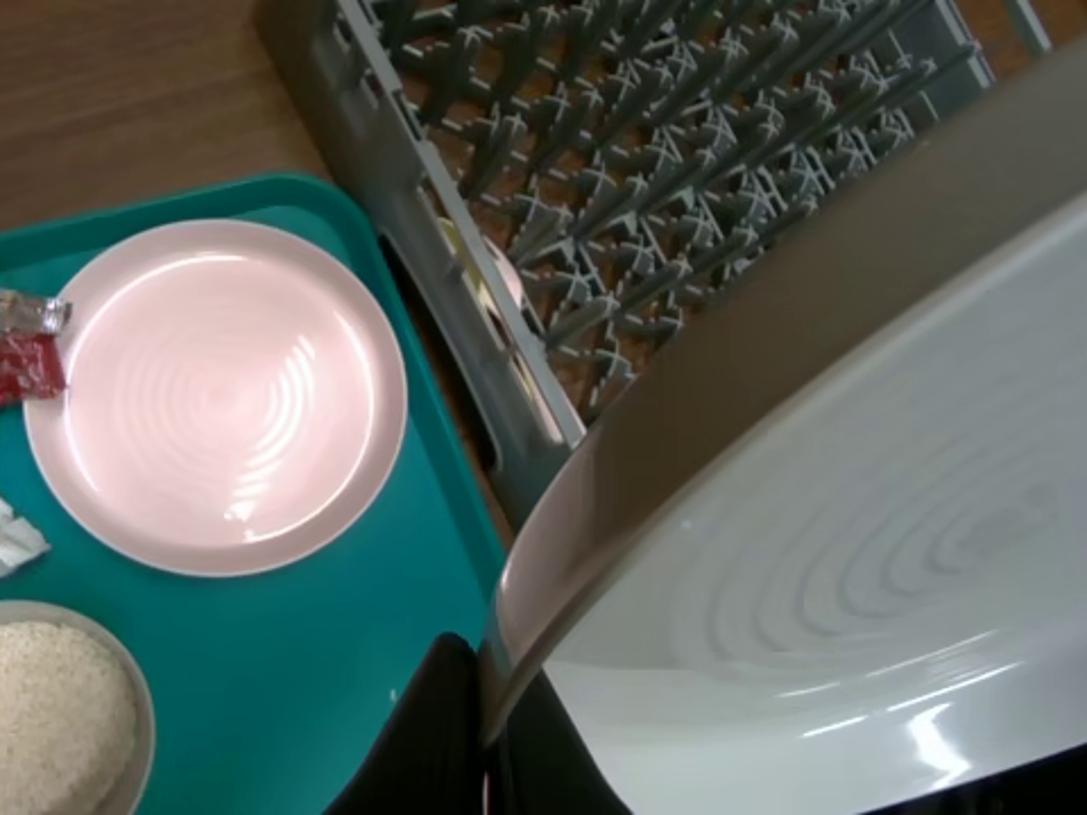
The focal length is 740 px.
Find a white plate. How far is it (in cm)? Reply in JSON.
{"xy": [218, 438], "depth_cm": 38.6}
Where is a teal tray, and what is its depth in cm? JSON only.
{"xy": [279, 653], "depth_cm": 37.8}
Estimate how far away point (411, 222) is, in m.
0.39
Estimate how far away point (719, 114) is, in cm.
52.3
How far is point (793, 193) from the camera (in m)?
0.53
